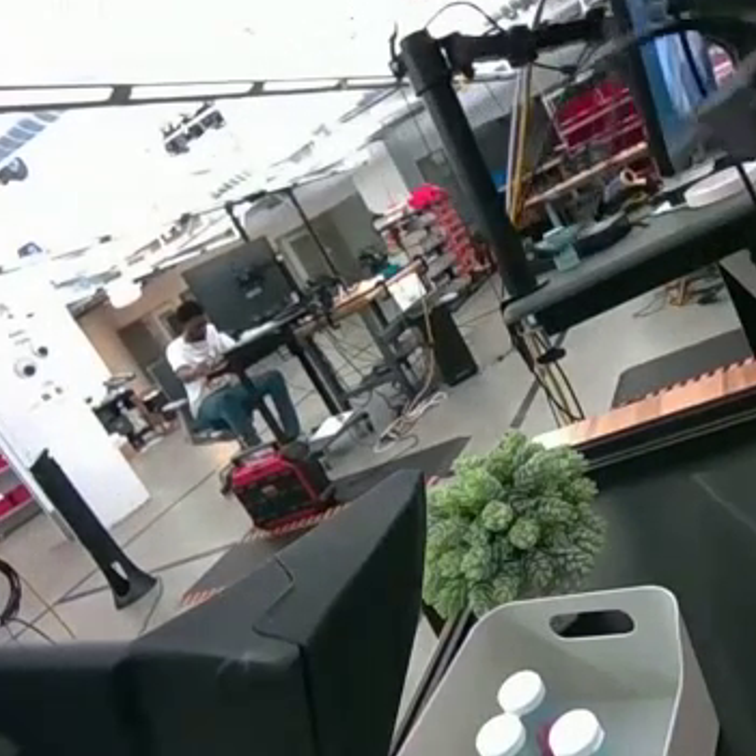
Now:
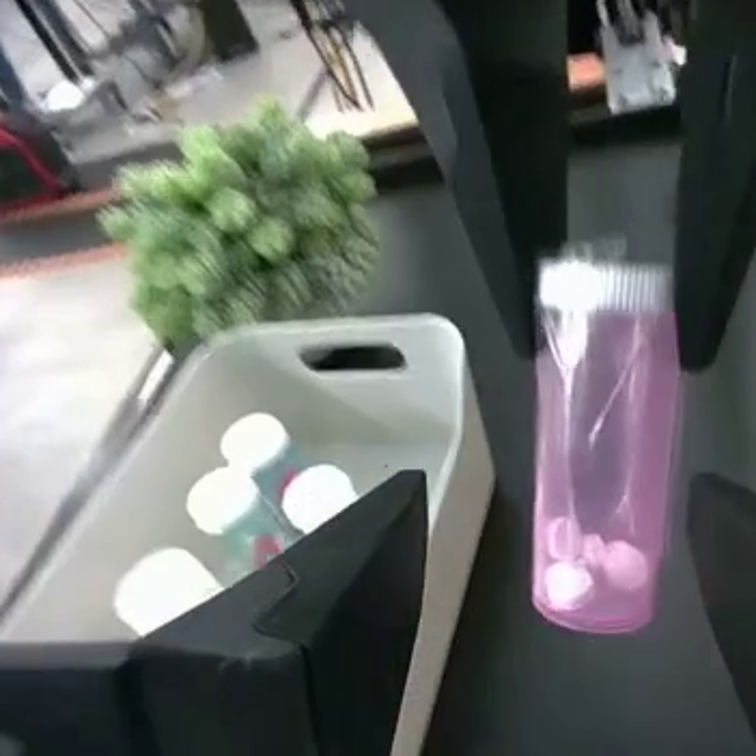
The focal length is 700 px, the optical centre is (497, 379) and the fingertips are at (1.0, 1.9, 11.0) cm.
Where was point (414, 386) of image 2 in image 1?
[642, 645]
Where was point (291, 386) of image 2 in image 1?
[545, 650]
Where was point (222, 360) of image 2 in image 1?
[490, 627]
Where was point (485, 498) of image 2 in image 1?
[712, 744]
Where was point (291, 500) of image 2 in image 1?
[555, 739]
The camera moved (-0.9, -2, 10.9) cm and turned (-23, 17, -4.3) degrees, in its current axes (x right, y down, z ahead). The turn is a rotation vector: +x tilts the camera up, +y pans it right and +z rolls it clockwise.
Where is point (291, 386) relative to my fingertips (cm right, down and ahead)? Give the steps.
Match in image 1: (545, 650)
Lens distortion: small
Without the rotation = (545, 650) rotated by (23, -17, 4.3) degrees = (326, 353)
Parallax in x = 326 - 291 = 35 px
Pixels from centre = 326 - 497 = -171 px
Depth = (focal length · move right - pixels from centre · move ahead) / parallax = (700 · (-0.9) - (-171) · 10.9) / 35 = (-630 - (-1863.9)) / 35 = 1233.9 / 35 = 35.3 cm
Right of the camera = (x - centre x) · depth / focal length = (291 - 497) · 35.3 / 700 = -10.4 cm
Down from the camera = (y - centre y) · depth / focal length = (386 - 379) · 35.3 / 700 = 0.4 cm
From the fingertips = (right, down, depth) - fingertips = (-10.4, 0.4, 35.3) - (1.0, 1.9, 11.0) = (-11.4, -1.5, 24.3) cm
If I closed now, would that point be between the fingertips? no
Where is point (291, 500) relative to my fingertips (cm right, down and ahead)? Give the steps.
Match in image 1: (555, 739)
Lens distortion: small
Without the rotation = (555, 739) rotated by (23, -17, 4.3) degrees = (332, 429)
Parallax in y = 429 - 500 = -71 px
Pixels from centre = 429 - 379 = 50 px
Depth = (focal length · move down - pixels from centre · move ahead) / parallax = (700 · (-2) - 50 · 10.9) / (-71) = (-1400 - 545) / (-71) = -1945 / (-71) = 27.4 cm
Right of the camera = (x - centre x) · depth / focal length = (291 - 497) · 27.4 / 700 = -8.1 cm
Down from the camera = (y - centre y) · depth / focal length = (500 - 379) · 27.4 / 700 = 4.7 cm
From the fingertips = (right, down, depth) - fingertips = (-8.1, 4.7, 27.4) - (1.0, 1.9, 11.0) = (-9.1, 2.8, 16.4) cm
If I closed now, would that point be between the fingertips? no
